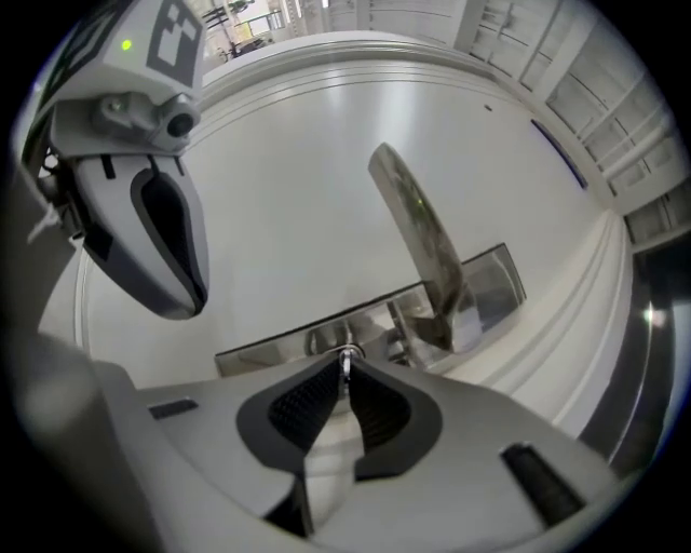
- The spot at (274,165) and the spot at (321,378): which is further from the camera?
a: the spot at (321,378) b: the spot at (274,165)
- b: the spot at (274,165)
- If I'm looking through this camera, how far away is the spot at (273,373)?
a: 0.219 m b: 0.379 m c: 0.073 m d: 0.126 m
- c: 0.073 m
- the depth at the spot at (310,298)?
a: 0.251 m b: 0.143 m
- b: 0.143 m
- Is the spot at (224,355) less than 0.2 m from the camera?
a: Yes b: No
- a: Yes
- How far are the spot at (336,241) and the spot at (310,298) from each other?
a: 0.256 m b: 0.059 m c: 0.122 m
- b: 0.059 m
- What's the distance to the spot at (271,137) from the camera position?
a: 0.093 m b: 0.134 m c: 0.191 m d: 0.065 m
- c: 0.191 m
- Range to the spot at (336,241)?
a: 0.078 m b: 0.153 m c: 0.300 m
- b: 0.153 m
